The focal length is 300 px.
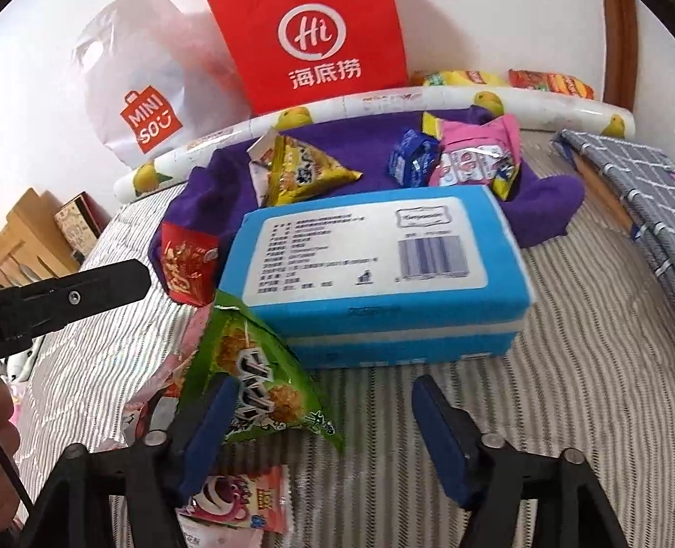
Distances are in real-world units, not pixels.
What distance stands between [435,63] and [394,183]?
1.085ft

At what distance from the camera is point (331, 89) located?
36.4cm

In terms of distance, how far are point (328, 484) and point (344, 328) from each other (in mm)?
82

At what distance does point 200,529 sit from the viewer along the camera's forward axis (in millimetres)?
100

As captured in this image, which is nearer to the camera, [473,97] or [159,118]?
[473,97]

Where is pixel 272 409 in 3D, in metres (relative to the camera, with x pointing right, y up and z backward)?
(-0.028, -0.059, -0.121)

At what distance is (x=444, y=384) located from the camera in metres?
0.15

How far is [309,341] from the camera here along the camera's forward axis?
14.6cm

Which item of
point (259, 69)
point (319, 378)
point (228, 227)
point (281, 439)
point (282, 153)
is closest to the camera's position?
point (281, 439)

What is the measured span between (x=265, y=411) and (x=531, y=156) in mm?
374

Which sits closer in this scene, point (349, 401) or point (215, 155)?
point (349, 401)

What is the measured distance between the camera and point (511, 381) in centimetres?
14.0

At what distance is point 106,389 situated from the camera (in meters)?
0.19

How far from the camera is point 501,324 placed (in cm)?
12.6

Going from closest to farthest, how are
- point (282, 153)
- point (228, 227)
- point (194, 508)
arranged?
point (194, 508), point (282, 153), point (228, 227)

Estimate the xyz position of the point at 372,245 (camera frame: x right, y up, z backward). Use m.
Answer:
(0.017, 0.014, -0.146)

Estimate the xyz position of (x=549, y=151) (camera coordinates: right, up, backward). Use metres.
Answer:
(0.269, 0.162, -0.293)

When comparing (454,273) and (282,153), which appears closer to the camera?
(454,273)

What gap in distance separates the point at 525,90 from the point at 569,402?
1.279ft

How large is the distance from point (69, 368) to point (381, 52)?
525 mm

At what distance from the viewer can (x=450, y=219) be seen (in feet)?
0.48

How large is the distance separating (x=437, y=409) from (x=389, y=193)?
0.407 feet

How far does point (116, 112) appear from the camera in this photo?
1.080 feet
